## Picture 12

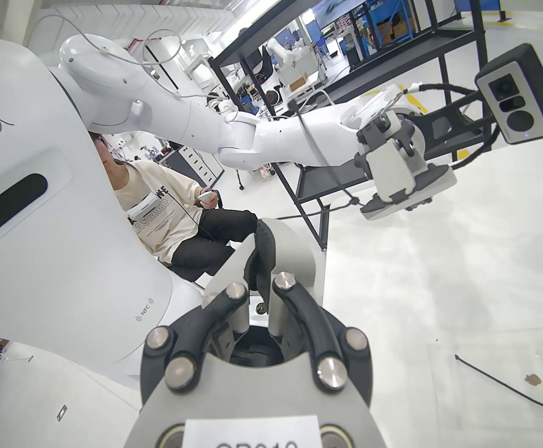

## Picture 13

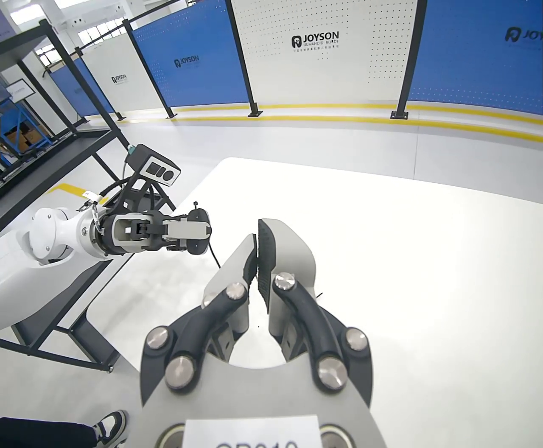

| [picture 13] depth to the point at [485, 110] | 1429 mm |
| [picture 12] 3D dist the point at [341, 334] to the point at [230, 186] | 2341 mm |
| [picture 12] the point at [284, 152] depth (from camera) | 359 mm |
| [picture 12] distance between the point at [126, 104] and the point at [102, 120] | 47 mm |
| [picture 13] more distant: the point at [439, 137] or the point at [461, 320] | The point at [439, 137] |
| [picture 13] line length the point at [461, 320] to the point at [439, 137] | 1736 mm |
